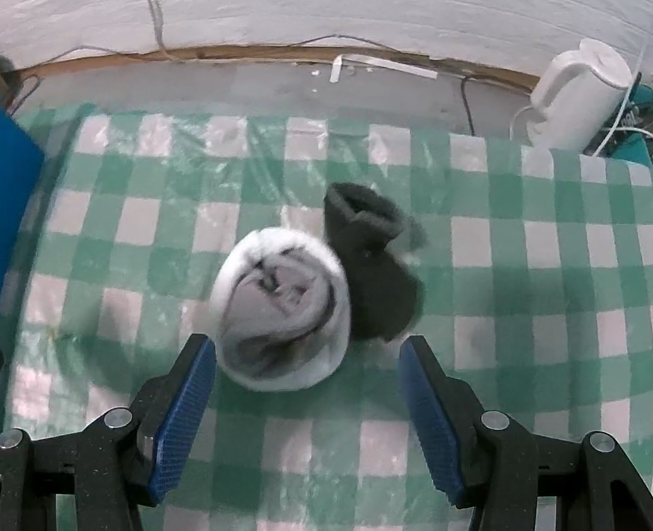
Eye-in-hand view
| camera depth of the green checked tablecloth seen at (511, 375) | 23.5 centimetres. |
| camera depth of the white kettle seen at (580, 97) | 53.8 centimetres. |
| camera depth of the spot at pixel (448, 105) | 74.5 centimetres. |
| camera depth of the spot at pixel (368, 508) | 20.6 centimetres. |
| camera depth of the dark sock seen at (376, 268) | 21.9 centimetres. |
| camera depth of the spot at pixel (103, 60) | 79.0 centimetres. |
